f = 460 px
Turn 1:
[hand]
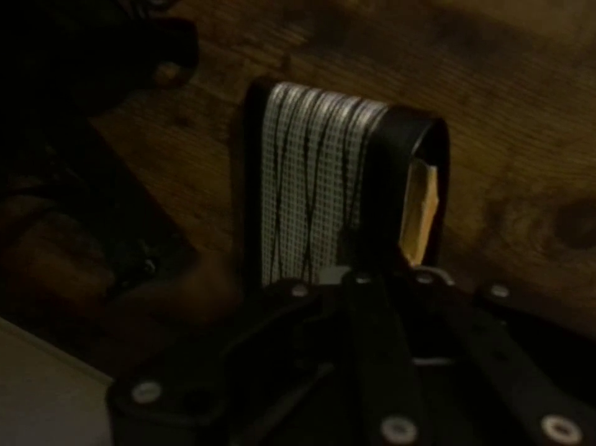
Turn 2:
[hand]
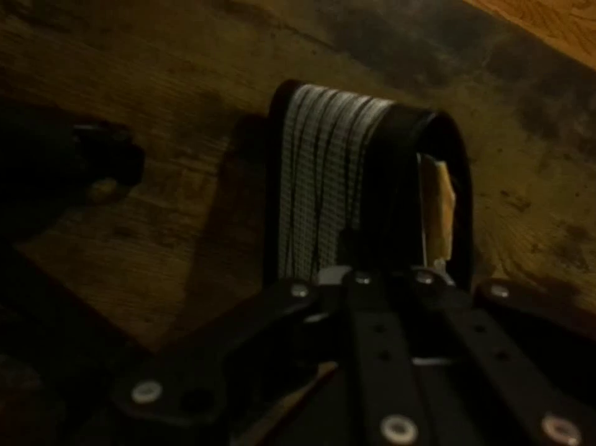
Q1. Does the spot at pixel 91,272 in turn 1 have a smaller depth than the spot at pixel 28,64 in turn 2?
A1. no

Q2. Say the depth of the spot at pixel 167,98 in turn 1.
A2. 9.1 inches

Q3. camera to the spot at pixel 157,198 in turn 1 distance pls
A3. 9.8 inches

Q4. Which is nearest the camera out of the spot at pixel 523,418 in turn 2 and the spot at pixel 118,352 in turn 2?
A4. the spot at pixel 523,418 in turn 2

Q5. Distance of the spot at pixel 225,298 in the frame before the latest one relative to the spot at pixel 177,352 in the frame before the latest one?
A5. 6.6 inches

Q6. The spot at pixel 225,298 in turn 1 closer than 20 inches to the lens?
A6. yes

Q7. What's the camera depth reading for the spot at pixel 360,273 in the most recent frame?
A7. 5.2 inches

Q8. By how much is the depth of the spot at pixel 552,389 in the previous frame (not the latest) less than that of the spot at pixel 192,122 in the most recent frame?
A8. 6.1 inches

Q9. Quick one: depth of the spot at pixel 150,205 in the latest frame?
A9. 9.3 inches

